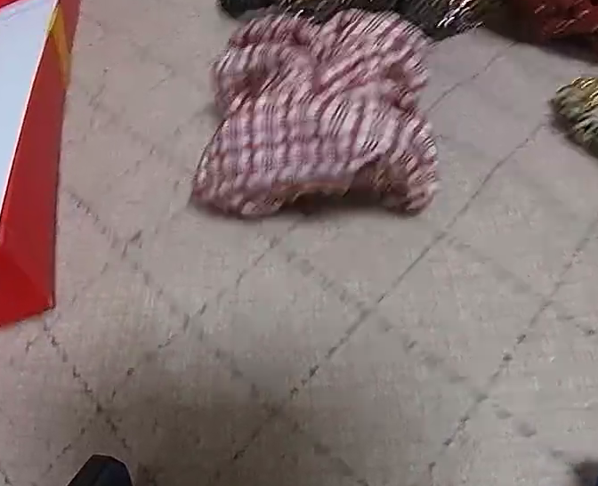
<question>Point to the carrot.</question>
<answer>carrot not visible</answer>
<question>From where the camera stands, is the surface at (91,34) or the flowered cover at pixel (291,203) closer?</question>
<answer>can't see any flowered cover</answer>
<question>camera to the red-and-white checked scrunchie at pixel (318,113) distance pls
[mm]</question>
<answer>143 mm</answer>
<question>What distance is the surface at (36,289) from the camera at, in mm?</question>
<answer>147 mm</answer>
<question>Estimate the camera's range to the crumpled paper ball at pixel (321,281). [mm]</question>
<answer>no crumpled paper ball in this image</answer>
